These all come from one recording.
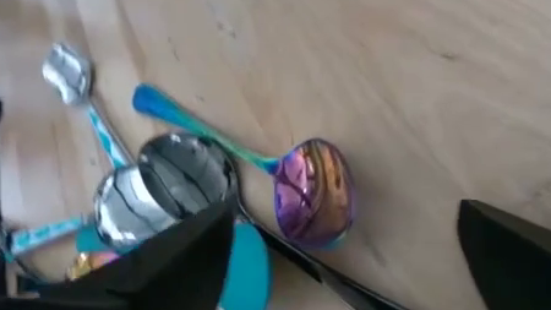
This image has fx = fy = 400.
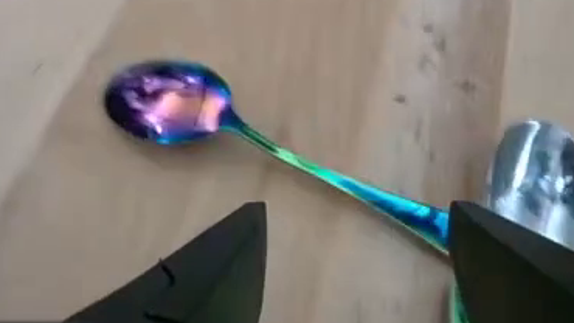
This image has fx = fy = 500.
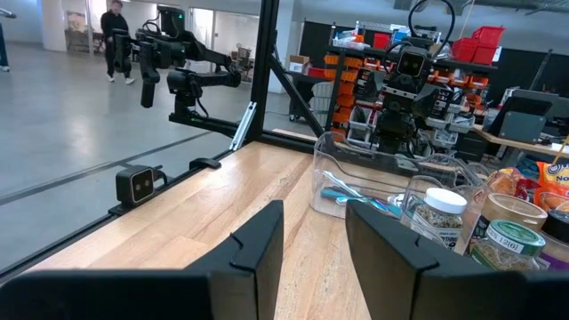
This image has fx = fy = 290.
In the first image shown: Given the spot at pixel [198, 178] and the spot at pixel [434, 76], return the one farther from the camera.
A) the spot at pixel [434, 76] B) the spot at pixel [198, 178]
B) the spot at pixel [198, 178]
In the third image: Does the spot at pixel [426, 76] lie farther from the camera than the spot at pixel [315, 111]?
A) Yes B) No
B) No
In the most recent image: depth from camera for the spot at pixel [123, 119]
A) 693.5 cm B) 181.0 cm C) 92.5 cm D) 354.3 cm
D) 354.3 cm
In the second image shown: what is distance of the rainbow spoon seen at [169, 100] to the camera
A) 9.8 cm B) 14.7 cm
B) 14.7 cm
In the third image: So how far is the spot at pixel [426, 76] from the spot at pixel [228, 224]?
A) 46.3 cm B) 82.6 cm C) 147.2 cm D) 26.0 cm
A) 46.3 cm
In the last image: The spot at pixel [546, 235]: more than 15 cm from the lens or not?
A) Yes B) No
A) Yes
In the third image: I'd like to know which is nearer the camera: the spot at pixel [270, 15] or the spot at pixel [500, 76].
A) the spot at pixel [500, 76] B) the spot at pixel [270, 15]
B) the spot at pixel [270, 15]
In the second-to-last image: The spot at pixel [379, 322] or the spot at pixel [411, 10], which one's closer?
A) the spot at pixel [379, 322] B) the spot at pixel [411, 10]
A) the spot at pixel [379, 322]
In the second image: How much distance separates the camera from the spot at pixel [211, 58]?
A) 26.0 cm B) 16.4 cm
B) 16.4 cm
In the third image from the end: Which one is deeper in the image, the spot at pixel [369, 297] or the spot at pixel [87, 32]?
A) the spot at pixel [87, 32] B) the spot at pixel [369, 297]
A) the spot at pixel [87, 32]
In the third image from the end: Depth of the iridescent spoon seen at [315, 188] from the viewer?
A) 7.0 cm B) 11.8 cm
B) 11.8 cm
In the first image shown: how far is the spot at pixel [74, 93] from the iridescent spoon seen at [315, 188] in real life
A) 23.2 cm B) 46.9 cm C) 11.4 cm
A) 23.2 cm
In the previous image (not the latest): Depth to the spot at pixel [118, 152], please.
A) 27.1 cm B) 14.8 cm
B) 14.8 cm
